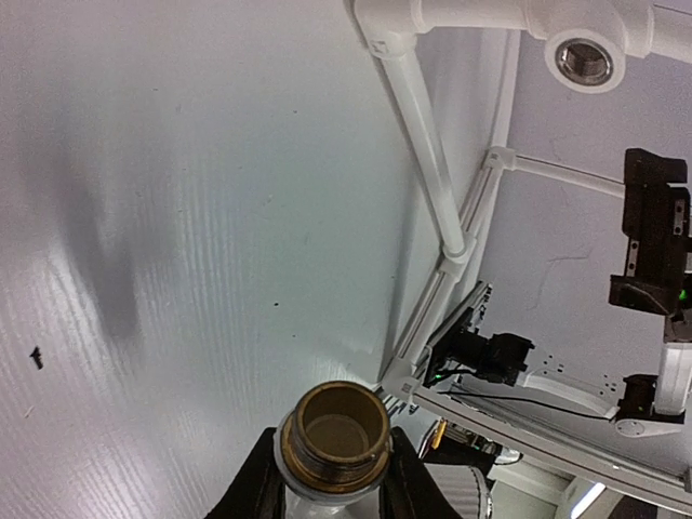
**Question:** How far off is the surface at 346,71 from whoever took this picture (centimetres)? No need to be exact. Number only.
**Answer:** 22

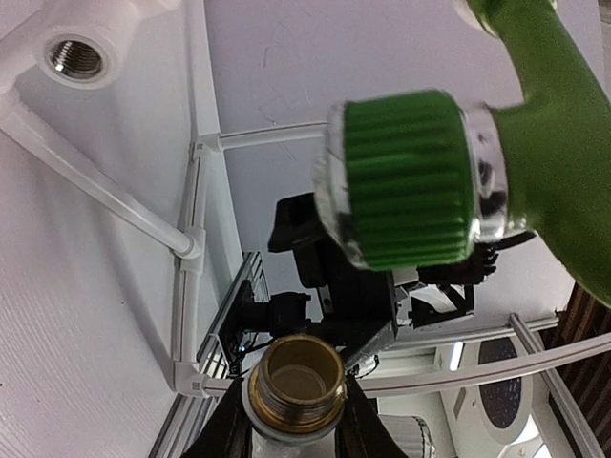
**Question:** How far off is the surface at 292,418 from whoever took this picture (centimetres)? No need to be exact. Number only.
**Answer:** 6

